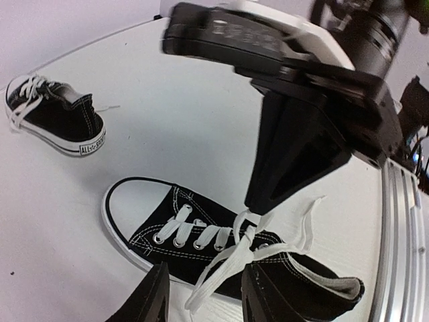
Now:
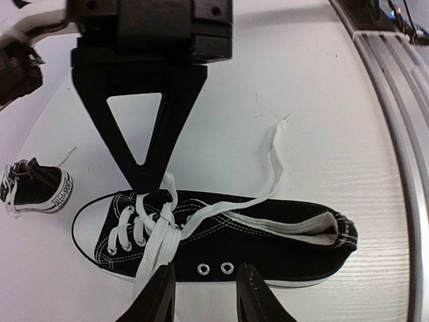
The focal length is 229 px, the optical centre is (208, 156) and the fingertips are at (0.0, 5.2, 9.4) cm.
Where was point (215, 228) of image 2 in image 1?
[273, 260]
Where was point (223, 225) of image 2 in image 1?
[280, 260]
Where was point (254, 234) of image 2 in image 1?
[294, 275]
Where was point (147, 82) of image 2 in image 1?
[324, 144]
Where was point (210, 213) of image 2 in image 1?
[285, 249]
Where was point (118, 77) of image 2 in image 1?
[322, 131]
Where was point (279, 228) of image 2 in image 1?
[314, 278]
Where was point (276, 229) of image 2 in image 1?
[312, 277]
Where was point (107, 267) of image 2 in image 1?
[139, 252]
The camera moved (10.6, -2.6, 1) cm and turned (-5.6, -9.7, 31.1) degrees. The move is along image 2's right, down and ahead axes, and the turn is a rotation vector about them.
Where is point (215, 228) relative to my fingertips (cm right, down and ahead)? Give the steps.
Same point in image 1: (273, 260)
Lens distortion: too large to triangulate
Depth by eye ≈ 14.9 cm
Right of the camera ≈ 0.4 cm
Down from the camera ≈ 4.9 cm
From the fingertips = (right, down, depth) − fingertips = (0.4, 4.9, 14.9) − (0.0, 5.2, 9.4) = (0.4, -0.3, 5.5) cm
If I closed now, would that point be between the fingertips? no
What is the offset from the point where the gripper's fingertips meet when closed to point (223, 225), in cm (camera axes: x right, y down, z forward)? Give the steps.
Same point in image 1: (280, 260)
Lens distortion: too large to triangulate
Depth by eye ≈ 14.8 cm
Right of the camera = (x − centre x) × depth / focal length = (223 − 208) × 14.8 / 229 = 1.0 cm
Down from the camera = (y − centre y) × depth / focal length = (225 − 156) × 14.8 / 229 = 4.5 cm
From the fingertips = (right, down, depth) − fingertips = (1.0, 4.5, 14.8) − (0.0, 5.2, 9.4) = (1.0, -0.7, 5.4) cm
If I closed now, would that point be between the fingertips? no
